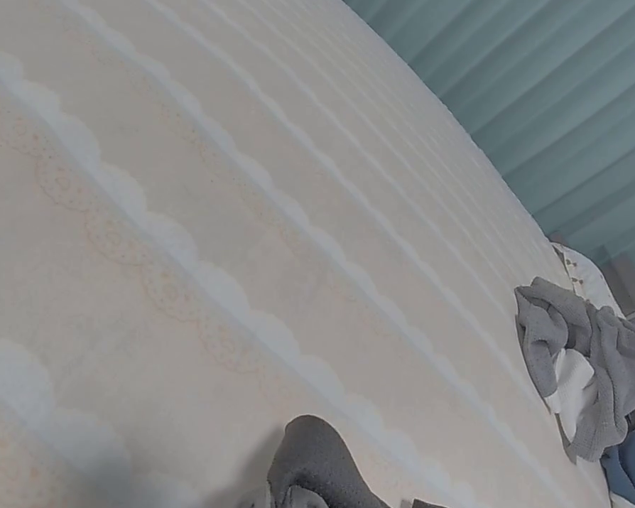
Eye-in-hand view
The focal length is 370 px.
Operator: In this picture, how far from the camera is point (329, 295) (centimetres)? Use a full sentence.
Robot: The distance between the lens and point (329, 295) is 18.3 centimetres.
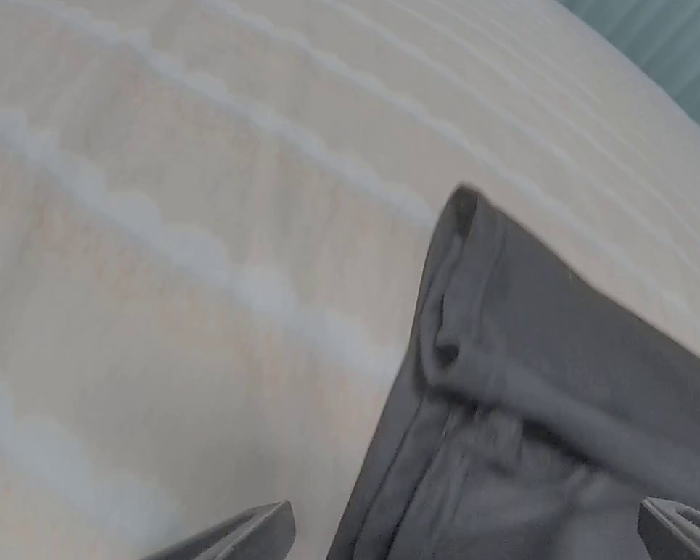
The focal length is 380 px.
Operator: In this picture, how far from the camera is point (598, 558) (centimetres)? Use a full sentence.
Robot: The distance between the lens and point (598, 558) is 9.0 centimetres.
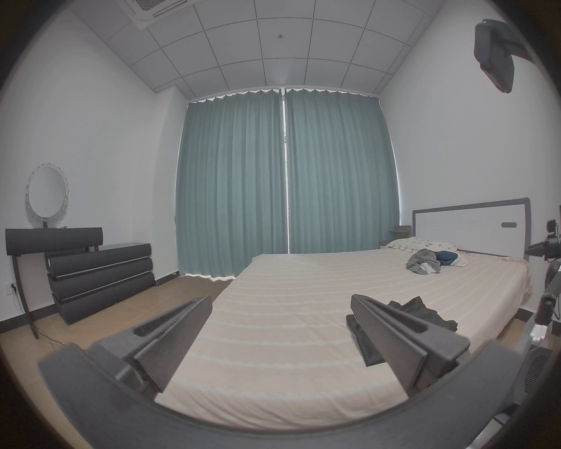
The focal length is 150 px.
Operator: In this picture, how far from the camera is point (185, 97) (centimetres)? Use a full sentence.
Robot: The distance between the lens and point (185, 97) is 183.0 centimetres.
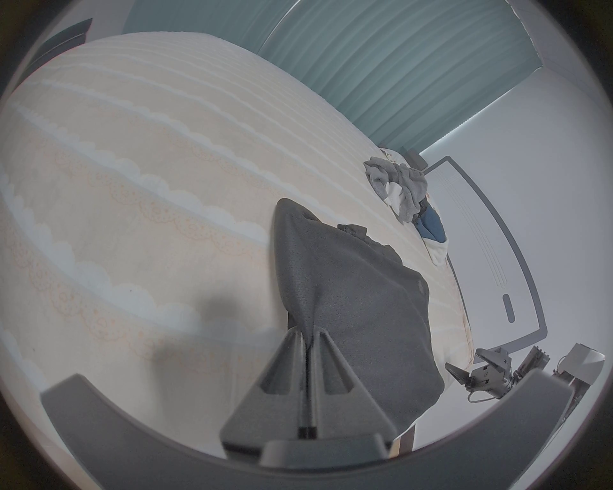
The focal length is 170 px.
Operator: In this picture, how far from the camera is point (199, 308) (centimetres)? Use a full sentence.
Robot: The distance between the lens and point (199, 308) is 8.3 centimetres.
